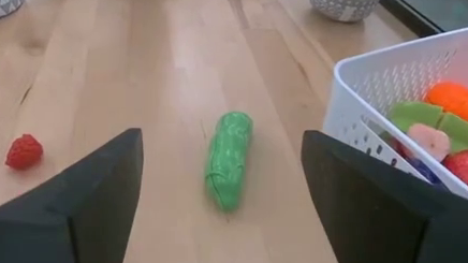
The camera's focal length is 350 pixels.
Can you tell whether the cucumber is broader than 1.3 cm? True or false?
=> True
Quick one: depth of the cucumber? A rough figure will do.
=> Around 26 cm
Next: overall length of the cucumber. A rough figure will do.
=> Around 8 cm
